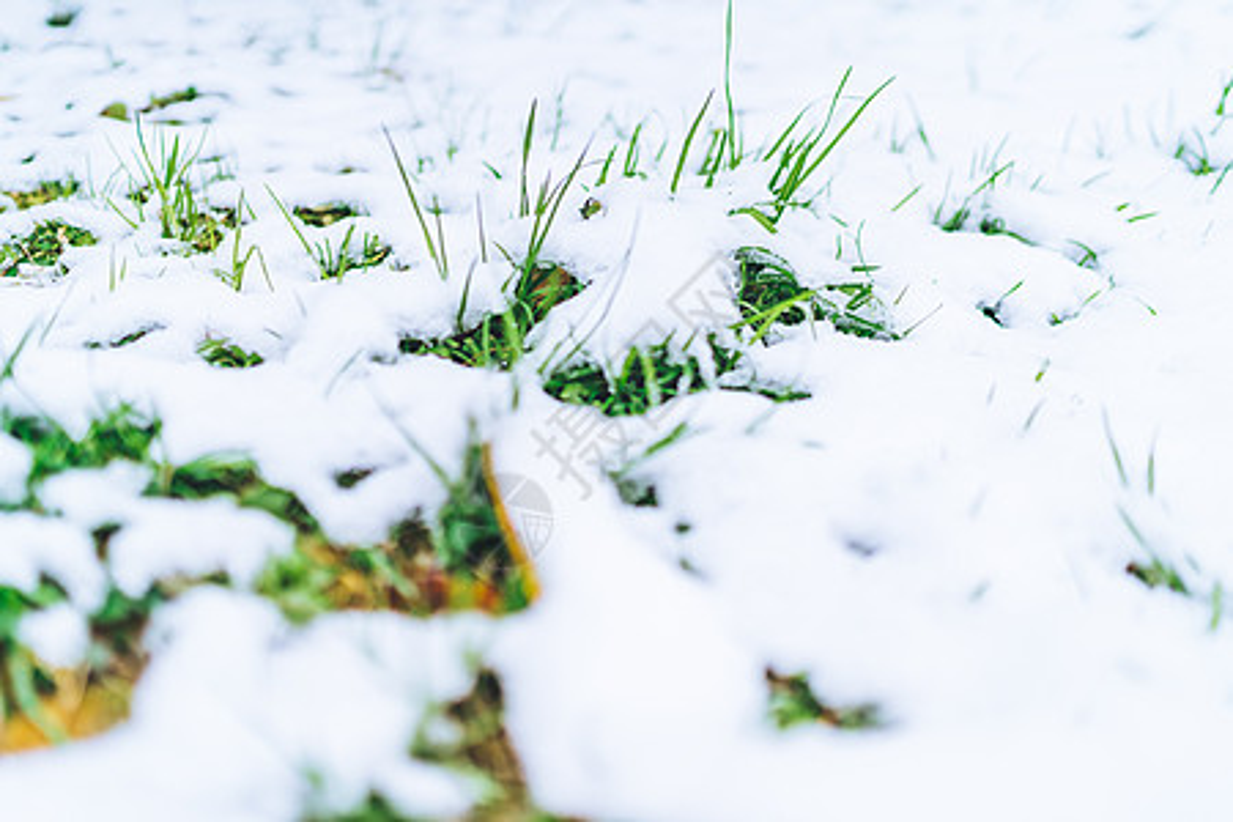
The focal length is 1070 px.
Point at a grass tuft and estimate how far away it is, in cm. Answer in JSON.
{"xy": [801, 302], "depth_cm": 58.9}
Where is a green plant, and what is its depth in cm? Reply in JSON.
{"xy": [505, 324], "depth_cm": 55.0}
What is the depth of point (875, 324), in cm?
59.3
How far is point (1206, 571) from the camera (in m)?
0.452
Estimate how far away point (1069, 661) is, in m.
0.418
